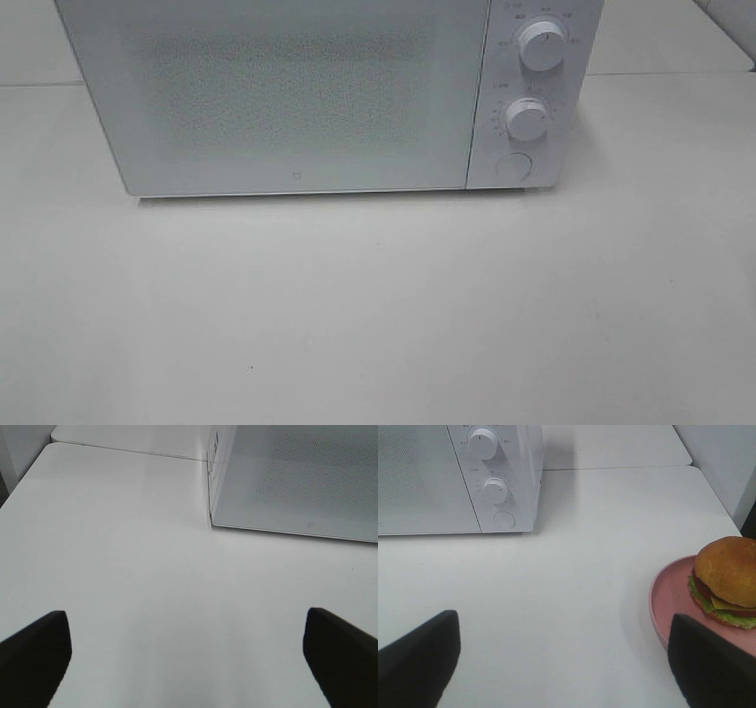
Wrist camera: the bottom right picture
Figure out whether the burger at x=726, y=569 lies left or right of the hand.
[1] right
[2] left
1
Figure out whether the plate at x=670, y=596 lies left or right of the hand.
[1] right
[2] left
1
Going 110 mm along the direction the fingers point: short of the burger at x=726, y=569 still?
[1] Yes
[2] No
1
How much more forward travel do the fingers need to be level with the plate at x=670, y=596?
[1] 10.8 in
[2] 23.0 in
1
